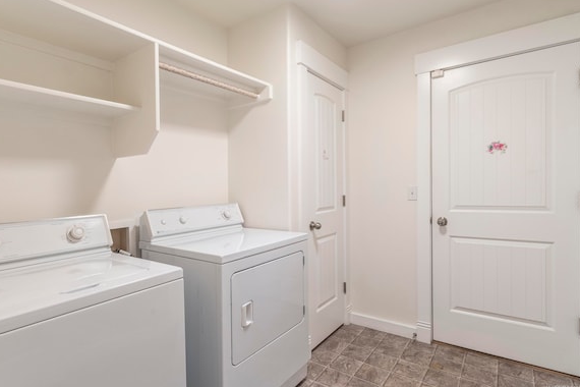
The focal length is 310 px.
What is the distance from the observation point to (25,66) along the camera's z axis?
4.45 ft

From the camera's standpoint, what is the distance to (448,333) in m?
2.31

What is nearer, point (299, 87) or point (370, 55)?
point (299, 87)

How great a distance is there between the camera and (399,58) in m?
2.47

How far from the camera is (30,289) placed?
952 millimetres

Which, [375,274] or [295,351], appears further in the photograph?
[375,274]

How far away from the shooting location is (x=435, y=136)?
233cm

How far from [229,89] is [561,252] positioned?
2.27m

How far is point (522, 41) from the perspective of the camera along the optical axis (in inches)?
79.7

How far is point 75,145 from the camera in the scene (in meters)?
1.52

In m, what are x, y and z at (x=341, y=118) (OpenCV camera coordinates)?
(0.42, -0.62, 2.63)

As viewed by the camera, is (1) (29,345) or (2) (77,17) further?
(2) (77,17)

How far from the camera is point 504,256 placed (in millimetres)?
2124

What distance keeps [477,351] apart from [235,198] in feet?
6.60

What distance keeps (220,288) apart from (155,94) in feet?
3.06

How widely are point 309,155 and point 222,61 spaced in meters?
0.95

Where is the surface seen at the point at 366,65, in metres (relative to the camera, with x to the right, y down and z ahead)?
(0.63, -1.05, 2.62)

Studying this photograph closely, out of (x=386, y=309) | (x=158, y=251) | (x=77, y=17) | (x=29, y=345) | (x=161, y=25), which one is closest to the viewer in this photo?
(x=29, y=345)

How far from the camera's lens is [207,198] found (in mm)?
2163

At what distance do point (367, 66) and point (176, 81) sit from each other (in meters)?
1.56

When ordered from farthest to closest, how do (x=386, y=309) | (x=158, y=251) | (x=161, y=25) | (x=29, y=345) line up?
(x=386, y=309) > (x=161, y=25) > (x=158, y=251) > (x=29, y=345)

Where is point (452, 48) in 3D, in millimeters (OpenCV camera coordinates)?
(1137, -1017, 2251)

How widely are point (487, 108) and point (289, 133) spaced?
4.42 ft
